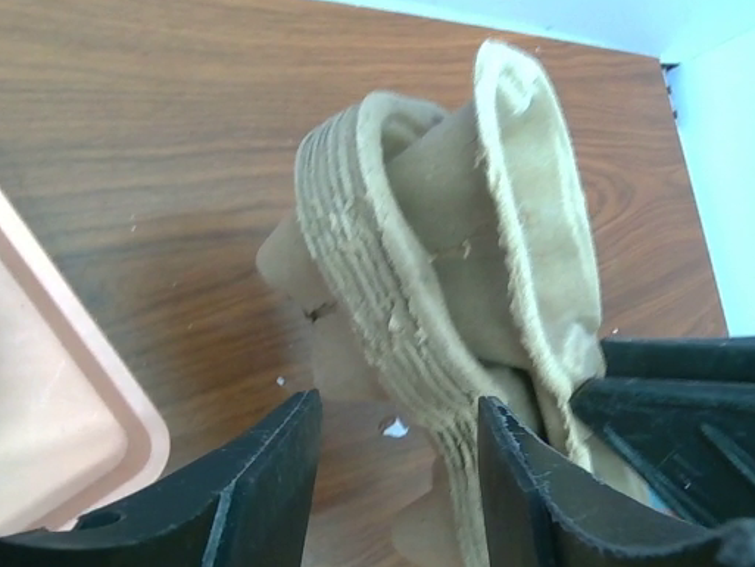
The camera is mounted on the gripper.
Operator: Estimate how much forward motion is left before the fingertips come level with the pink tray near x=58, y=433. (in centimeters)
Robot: 3 centimeters
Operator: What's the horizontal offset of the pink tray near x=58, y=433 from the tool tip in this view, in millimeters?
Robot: left by 137 millimeters
